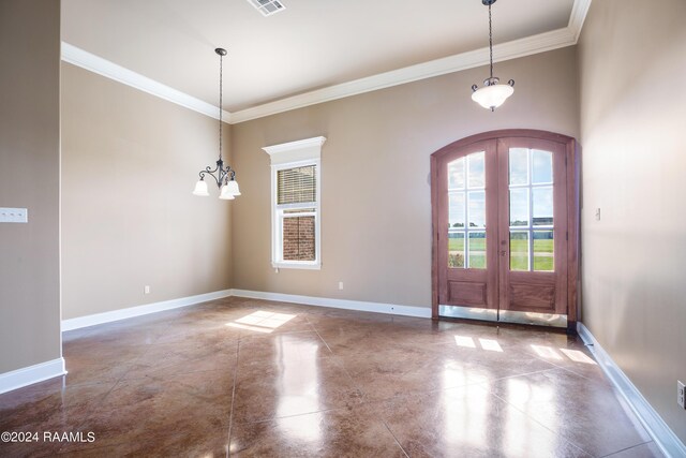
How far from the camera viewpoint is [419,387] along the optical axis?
96.1 inches

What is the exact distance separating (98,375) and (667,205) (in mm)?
4244

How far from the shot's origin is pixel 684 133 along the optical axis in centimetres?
157

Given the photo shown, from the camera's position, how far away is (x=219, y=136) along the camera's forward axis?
19.8 feet

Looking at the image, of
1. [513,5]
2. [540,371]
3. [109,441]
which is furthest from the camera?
[513,5]

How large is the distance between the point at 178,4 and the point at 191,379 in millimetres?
3671

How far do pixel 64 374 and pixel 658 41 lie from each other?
493 centimetres

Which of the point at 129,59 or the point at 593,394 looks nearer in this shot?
the point at 593,394

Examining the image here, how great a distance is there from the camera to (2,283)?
95.1 inches

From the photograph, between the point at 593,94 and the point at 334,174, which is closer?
the point at 593,94

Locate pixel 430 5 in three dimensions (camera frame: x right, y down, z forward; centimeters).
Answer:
(92, -235, 331)

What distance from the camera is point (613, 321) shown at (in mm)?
2602

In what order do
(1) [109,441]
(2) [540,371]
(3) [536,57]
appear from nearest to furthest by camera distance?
(1) [109,441], (2) [540,371], (3) [536,57]

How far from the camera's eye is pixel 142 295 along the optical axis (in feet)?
15.6

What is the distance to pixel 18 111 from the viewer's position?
251cm

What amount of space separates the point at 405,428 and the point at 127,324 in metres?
4.04

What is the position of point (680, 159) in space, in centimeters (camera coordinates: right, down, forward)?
(173, -36, 161)

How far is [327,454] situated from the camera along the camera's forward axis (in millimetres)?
1707

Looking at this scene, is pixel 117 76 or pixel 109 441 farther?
pixel 117 76

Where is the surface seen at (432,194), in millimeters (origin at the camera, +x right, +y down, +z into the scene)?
(1266, -485, 4438)

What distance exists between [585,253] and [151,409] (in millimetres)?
4404

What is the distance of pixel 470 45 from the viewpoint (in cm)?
405

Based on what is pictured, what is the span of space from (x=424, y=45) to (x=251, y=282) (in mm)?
4871
